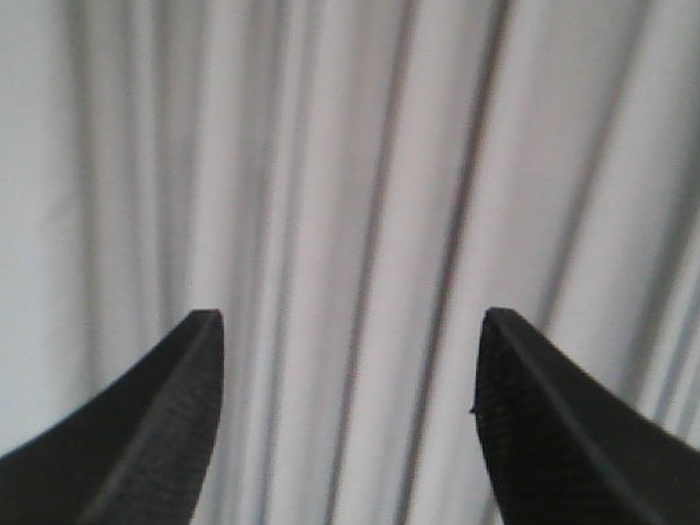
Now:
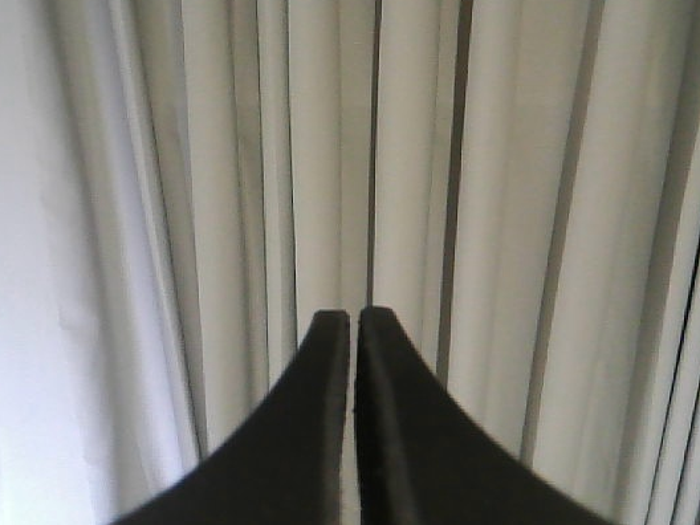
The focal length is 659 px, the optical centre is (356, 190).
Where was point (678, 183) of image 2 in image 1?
[675, 267]
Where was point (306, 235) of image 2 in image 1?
[302, 275]
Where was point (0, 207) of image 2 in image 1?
[0, 218]
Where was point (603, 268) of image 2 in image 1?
[592, 341]
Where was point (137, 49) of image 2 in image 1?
[154, 76]
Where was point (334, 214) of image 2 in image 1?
[332, 257]
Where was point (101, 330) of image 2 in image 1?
[87, 347]
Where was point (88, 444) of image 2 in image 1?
hidden
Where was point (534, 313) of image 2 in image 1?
hidden
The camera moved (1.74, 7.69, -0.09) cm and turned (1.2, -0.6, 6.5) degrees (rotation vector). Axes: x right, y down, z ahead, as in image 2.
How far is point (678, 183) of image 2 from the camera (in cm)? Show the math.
In image 1: (675, 267)
Lens distortion: small
Corrected for the turn = (675, 267) rotated by (-1.2, 0.6, -6.5) degrees = (692, 244)
Disparity in y = 244 - 183 = 61 px
Pixels from centre = 244 - 190 = 54 px
Depth = (focal length * move down - pixels from centre * move ahead) / disparity = (659 * 7.69 - 54 * (-0.09)) / 61 = (5067.71 - (-4.86)) / 61 = 5072.57 / 61 = 83.2 cm
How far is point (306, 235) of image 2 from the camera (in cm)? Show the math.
In image 1: (302, 275)
Lens distortion: small
Corrected for the turn = (302, 275) rotated by (-1.2, 0.6, -6.5) degrees = (320, 294)
Disparity in y = 294 - 235 = 59 px
Pixels from centre = 294 - 190 = 104 px
Depth = (focal length * move down - pixels from centre * move ahead) / disparity = (659 * 7.69 - 104 * (-0.09)) / 59 = (5067.71 - (-9.36)) / 59 = 5077.07 / 59 = 86.1 cm
